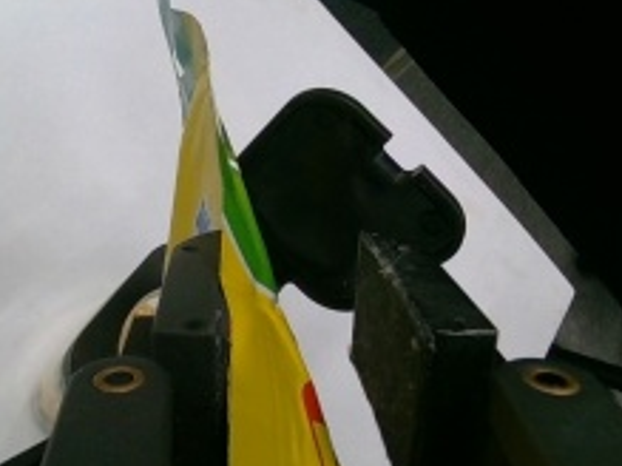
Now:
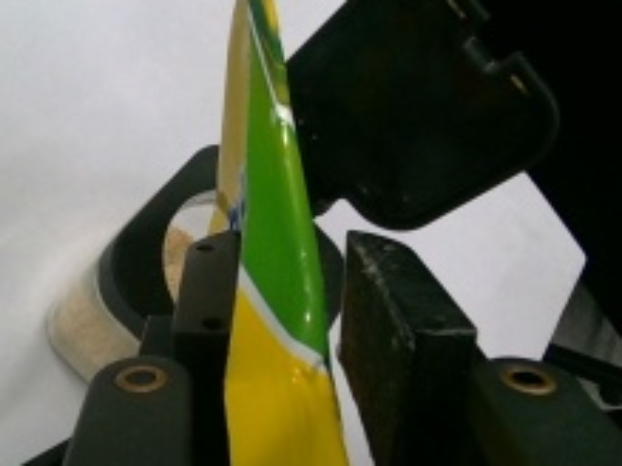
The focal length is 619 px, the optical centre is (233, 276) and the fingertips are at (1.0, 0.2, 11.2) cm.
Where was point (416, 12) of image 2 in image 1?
[330, 131]
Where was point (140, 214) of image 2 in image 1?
[109, 302]
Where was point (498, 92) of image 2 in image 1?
[409, 199]
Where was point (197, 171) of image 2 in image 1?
[151, 269]
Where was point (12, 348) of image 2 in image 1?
[3, 424]
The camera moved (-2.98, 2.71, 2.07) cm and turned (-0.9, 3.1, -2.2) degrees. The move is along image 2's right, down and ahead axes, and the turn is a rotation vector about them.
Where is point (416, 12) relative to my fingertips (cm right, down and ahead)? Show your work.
Match in image 1: (330, 131)
Lens distortion: small
Without the rotation = (330, 131) rotated by (0.9, -3.1, 2.2) degrees = (302, 125)
Disparity in x = 302 - 416 = -114 px
Pixels from centre = 302 - 233 = 69 px
Depth = (focal length · move right - pixels from centre · move ahead) / disparity = (619 · (-2.98) - 69 · 2.07) / (-114) = (-1844.62 - 142.83) / (-114) = -1987.45 / (-114) = 17.4 cm
Right of the camera = (x - centre x) · depth / focal length = (416 - 233) · 17.4 / 619 = 5.1 cm
Down from the camera = (y - centre y) · depth / focal length = (12 - 276) · 17.4 / 619 = -7.4 cm
From the fingertips = (right, down, depth) - fingertips = (5.1, -7.4, 17.4) - (1.0, 0.2, 11.2) = (4.1, -7.6, 6.2) cm
If I closed now, would that point be between the fingertips? no
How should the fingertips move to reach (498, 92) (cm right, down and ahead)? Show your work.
Match in image 1: (409, 199)
Lens distortion: small
Without the rotation = (409, 199) rotated by (0.9, -3.1, 2.2) degrees = (377, 196)
Disparity in x = 377 - 498 = -121 px
Pixels from centre = 377 - 233 = 144 px
Depth = (focal length · move right - pixels from centre · move ahead) / disparity = (619 · (-2.98) - 144 · 2.07) / (-121) = (-1844.62 - 298.08) / (-121) = -2142.7 / (-121) = 17.7 cm
Right of the camera = (x - centre x) · depth / focal length = (498 - 233) · 17.7 / 619 = 7.6 cm
Down from the camera = (y - centre y) · depth / focal length = (92 - 276) · 17.7 / 619 = -5.3 cm
From the fingertips = (right, down, depth) - fingertips = (7.6, -5.3, 17.7) - (1.0, 0.2, 11.2) = (6.6, -5.5, 6.5) cm
If I closed now, would that point be between the fingertips? no
